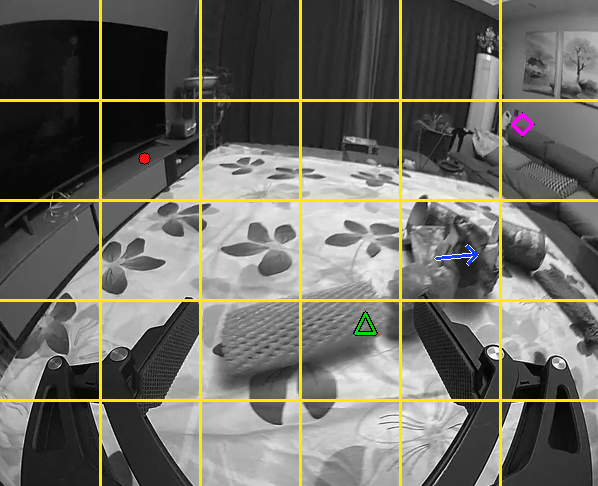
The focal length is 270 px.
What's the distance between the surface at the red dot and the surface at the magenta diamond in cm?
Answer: 369.6 cm
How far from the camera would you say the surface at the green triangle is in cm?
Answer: 18.7 cm
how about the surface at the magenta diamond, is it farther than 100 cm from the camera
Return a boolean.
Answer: True
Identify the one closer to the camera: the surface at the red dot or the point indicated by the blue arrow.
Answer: The point indicated by the blue arrow
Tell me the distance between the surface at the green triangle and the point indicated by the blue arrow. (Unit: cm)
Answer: 13.4 cm
